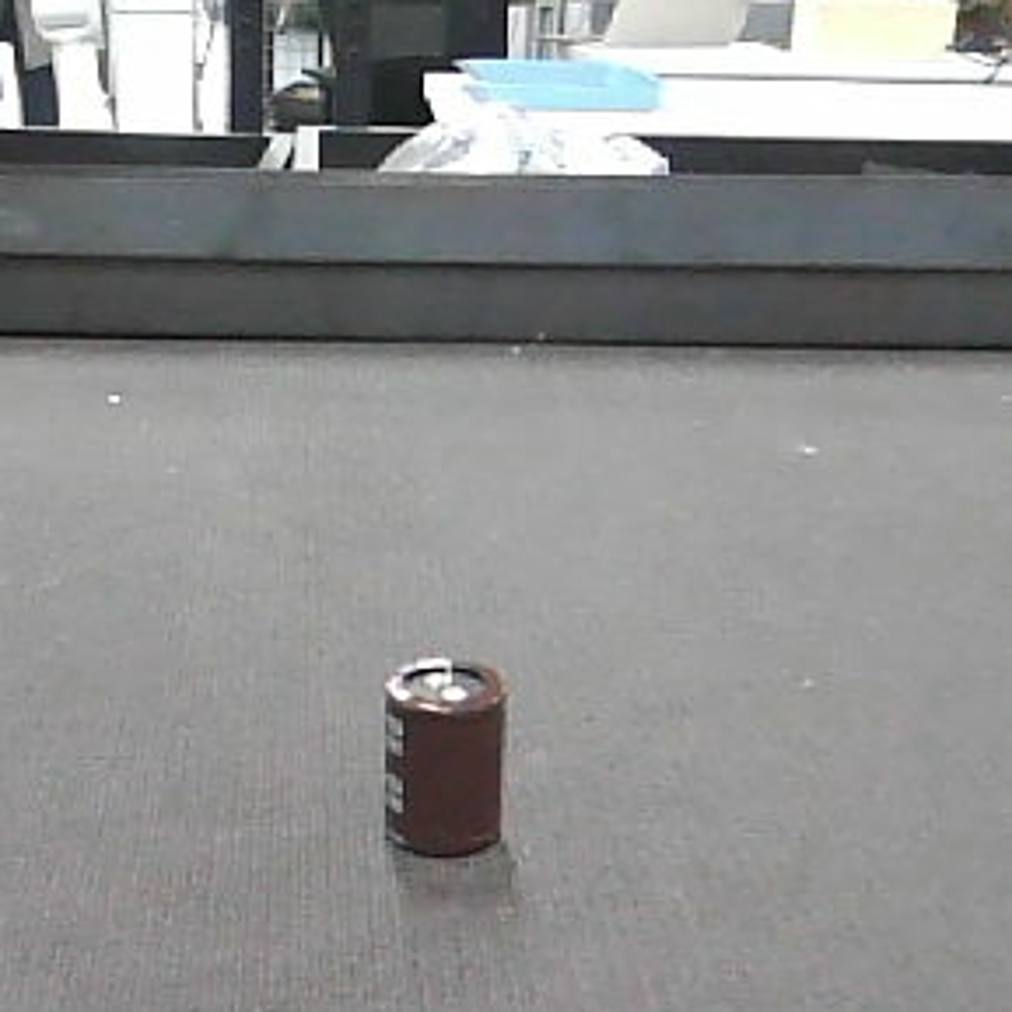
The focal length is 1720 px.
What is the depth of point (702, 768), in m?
0.478
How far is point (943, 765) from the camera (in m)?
0.480
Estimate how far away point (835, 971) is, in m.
0.392
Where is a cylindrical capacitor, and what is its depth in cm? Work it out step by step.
Location: (446, 758)
Edge pixels: (446, 660), (446, 859)
Size in the image = 859 - 660 = 199 px
True size ≈ 5.1 cm
Depth = focal length * true size / size in the image = 1720 * 5.1 / 199 = 44.1 cm
